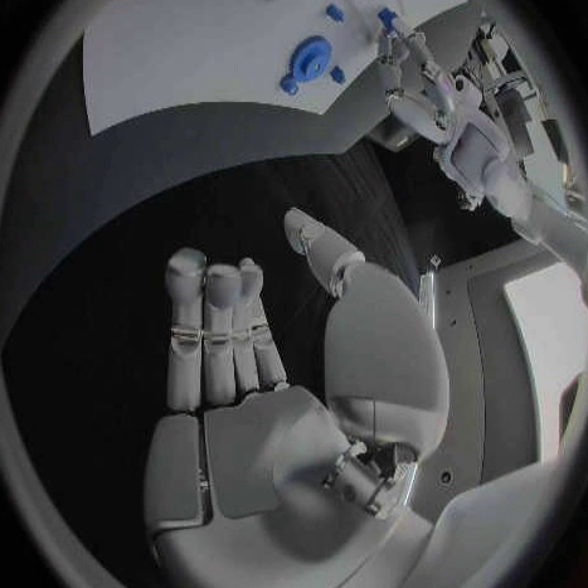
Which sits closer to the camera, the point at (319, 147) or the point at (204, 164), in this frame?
The point at (204, 164)
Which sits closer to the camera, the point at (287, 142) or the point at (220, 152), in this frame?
The point at (220, 152)
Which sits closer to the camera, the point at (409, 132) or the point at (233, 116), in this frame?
The point at (233, 116)
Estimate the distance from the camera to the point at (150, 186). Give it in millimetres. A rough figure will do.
176mm
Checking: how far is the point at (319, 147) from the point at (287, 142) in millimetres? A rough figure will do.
202mm
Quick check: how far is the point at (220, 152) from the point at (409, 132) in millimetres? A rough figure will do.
1729mm
